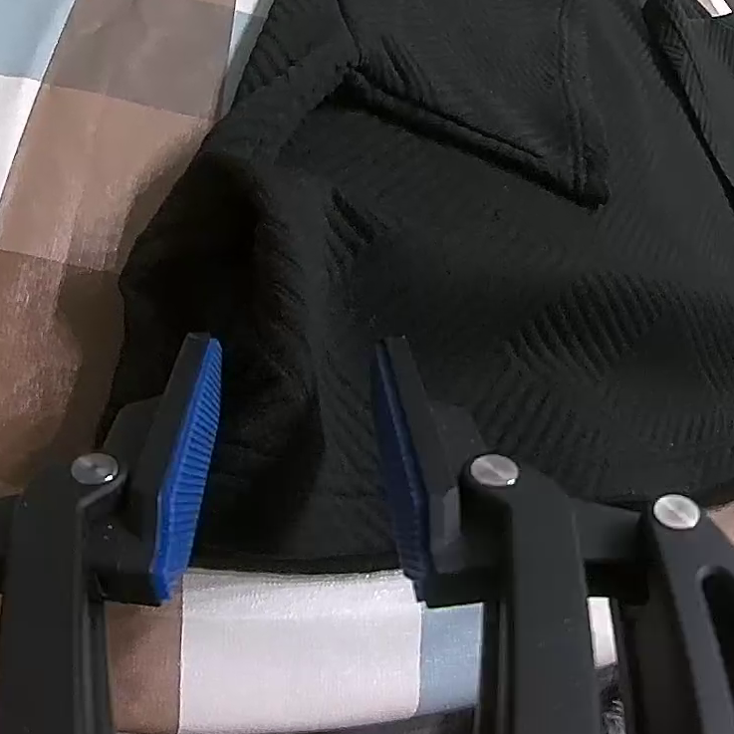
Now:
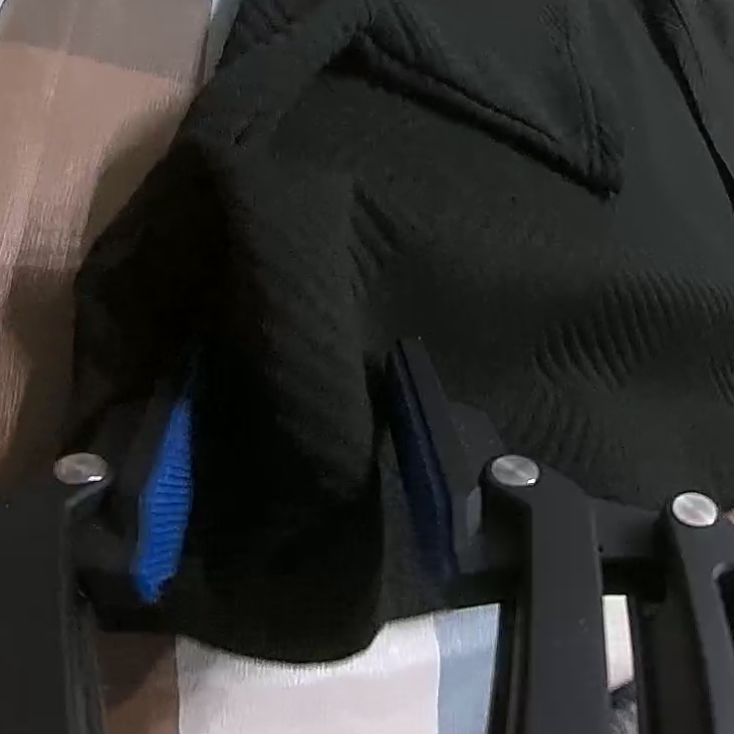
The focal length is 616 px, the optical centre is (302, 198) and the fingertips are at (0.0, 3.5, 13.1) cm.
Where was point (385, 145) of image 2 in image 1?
[378, 169]
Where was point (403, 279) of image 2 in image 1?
[390, 287]
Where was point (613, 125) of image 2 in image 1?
[600, 143]
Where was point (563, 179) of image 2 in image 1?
[550, 194]
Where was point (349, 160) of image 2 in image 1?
[343, 183]
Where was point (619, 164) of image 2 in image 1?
[605, 178]
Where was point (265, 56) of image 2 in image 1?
[268, 95]
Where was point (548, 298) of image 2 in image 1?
[531, 303]
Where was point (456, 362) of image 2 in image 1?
[439, 362]
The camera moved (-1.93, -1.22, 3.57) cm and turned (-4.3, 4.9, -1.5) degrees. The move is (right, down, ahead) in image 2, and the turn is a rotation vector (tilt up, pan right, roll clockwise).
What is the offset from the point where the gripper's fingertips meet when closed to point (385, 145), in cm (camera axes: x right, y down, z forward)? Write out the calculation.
Same point in image 1: (378, 169)
Lens distortion: small
Corrected for the turn = (378, 169) rotated by (4.3, -4.9, 1.5) degrees = (327, 124)
Parallax in x = 327 − 385 = -58 px
Pixels from centre = 327 − 302 = 25 px
Depth = (focal length × move right − pixels from centre × move ahead) / parallax = (616 × (-1.93) − 25 × 3.57) / (-58) = (-1188.88 − 89.25) / (-58) = -1278.13 / (-58) = 22.0 cm
Right of the camera = (x − centre x) × depth / focal length = (385 − 302) × 22.0 / 616 = 3.0 cm
Down from the camera = (y − centre y) × depth / focal length = (145 − 198) × 22.0 / 616 = -1.9 cm
From the fingertips = (right, down, depth) − fingertips = (3.0, -1.9, 22.0) − (0.0, 3.5, 13.1) = (3.0, -5.4, 8.9) cm
If I closed now, would that point be between the fingertips? no
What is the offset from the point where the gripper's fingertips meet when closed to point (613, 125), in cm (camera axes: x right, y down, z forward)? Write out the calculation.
Same point in image 1: (600, 143)
Lens distortion: noticeable, but triangulation still works here
Corrected for the turn = (600, 143) rotated by (4.3, -4.9, 1.5) degrees = (542, 106)
Parallax in x = 542 − 613 = -71 px
Pixels from centre = 542 − 302 = 240 px
Depth = (focal length × move right − pixels from centre × move ahead) / parallax = (616 × (-1.93) − 240 × 3.57) / (-71) = (-1188.88 − 856.8) / (-71) = -2045.68 / (-71) = 28.8 cm
Right of the camera ≈ 16.1 cm
Down from the camera ≈ -3.7 cm
From the fingertips = (right, down, depth) − fingertips = (16.1, -3.7, 28.8) − (0.0, 3.5, 13.1) = (16.1, -7.2, 15.7) cm
If I closed now, would that point be between the fingertips? no
